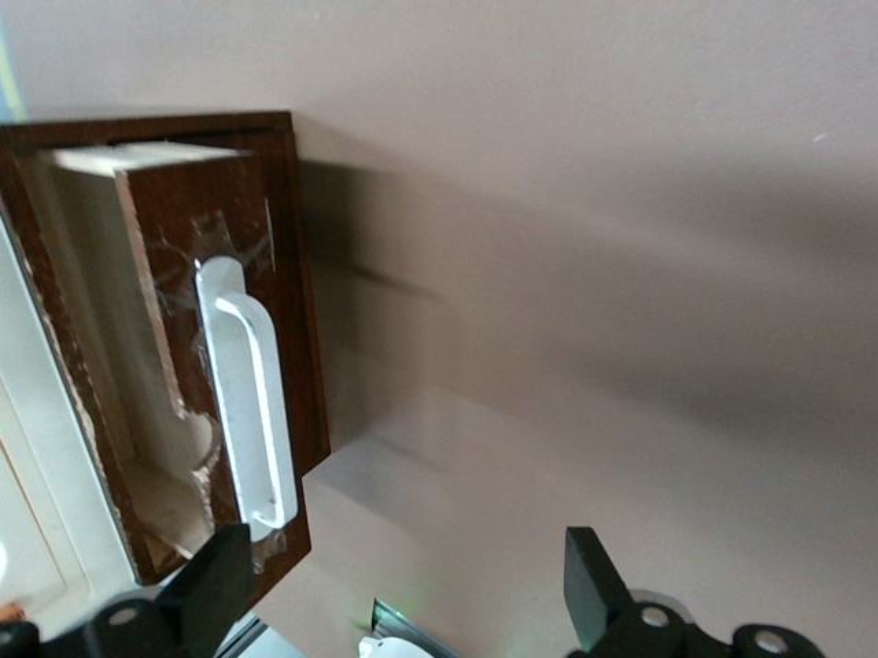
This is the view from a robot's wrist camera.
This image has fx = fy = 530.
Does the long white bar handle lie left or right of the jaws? left
